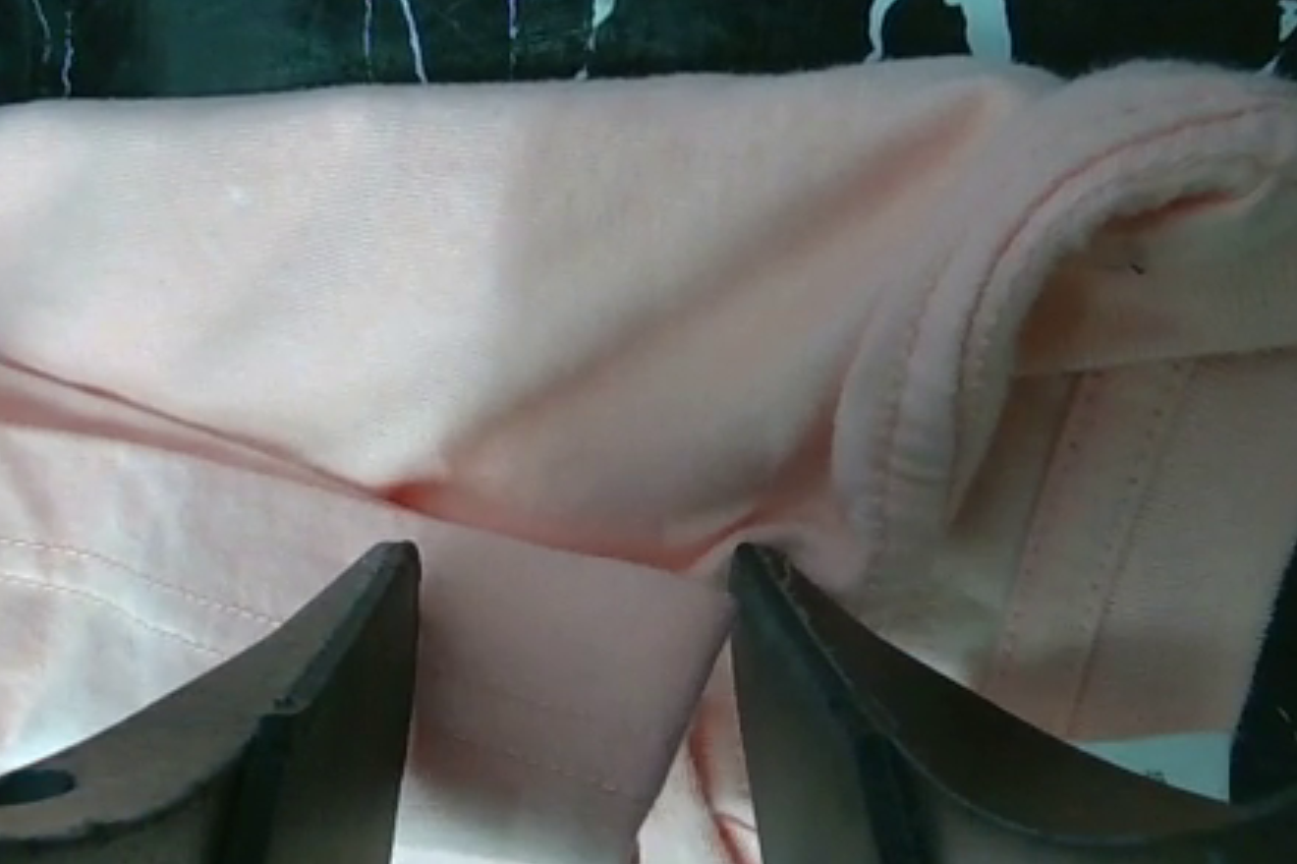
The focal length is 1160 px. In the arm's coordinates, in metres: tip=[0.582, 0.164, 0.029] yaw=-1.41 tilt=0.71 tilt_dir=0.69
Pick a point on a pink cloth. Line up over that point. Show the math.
Pink cloth: at (1021, 346)
Spot straight below the gripper: (569, 566)
Gap right in the picture: about 0.053 m
Gap up in the picture: about 0.033 m
Picture right, in the arm's axes = (cos(yaw), sin(yaw)) = (cos(-1.41), sin(-1.41)) = (0.160, -0.987)
Picture up, in the arm's axes = (-sin(yaw), cos(yaw)) = (0.987, 0.160)
Move = gap right * picture right + gap up * picture up = 0.053 * (0.160, -0.987) + 0.033 * (0.987, 0.160) = (0.041, -0.047) m
Goal = tip + move = (0.582, 0.164) + (0.041, -0.047) = (0.623, 0.117) m
Distance to move = sqrt(0.041^2 + (-0.047)^2) = 0.062 m
Lined up before the move (within 0.02 m)? 0.062 >= 0.02, so no
